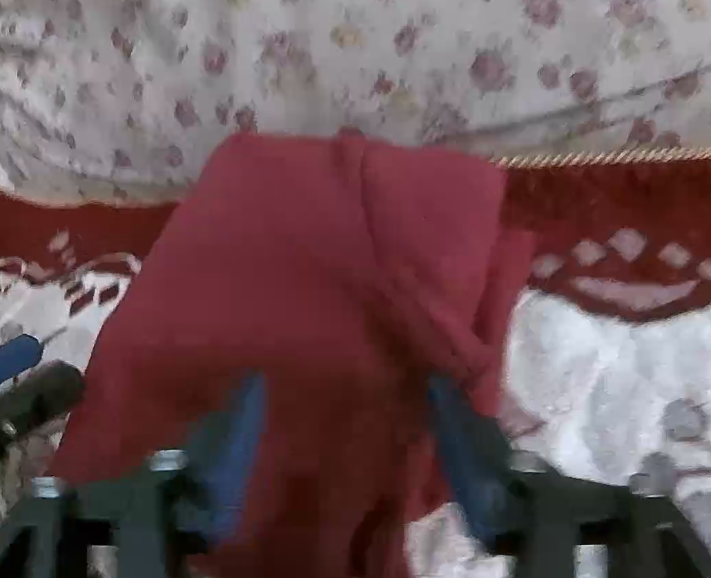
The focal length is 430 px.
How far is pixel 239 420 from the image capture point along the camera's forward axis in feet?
0.311

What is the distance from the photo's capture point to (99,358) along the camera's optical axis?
0.164 m

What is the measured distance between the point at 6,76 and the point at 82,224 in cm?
32.0

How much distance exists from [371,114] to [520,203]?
0.415ft

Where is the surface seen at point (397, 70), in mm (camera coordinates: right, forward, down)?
(31, 272, -154)

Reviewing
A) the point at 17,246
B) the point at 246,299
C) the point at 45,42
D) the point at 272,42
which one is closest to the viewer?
the point at 246,299

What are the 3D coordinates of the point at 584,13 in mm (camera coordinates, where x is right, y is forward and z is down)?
(157, 211, -183)

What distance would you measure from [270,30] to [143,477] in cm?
32.2

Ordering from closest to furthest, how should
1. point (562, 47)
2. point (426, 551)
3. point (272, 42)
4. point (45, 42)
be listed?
point (426, 551)
point (562, 47)
point (272, 42)
point (45, 42)

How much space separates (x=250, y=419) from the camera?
0.100 meters

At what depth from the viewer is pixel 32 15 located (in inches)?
13.88

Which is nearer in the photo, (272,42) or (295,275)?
(295,275)

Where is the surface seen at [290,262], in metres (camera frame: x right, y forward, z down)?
(-0.029, 0.188, -0.012)

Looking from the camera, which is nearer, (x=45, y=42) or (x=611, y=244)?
(x=611, y=244)

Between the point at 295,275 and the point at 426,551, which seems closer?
the point at 426,551

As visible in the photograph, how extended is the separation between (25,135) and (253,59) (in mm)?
399

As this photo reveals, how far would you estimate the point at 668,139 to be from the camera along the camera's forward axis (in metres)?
0.233

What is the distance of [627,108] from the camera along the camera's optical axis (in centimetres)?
23.2

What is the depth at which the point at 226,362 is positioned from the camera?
0.159 meters

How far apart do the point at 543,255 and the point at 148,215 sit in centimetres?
36.3

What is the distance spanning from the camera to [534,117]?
25.9cm

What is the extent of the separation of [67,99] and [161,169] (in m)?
0.181

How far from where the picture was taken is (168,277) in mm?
193
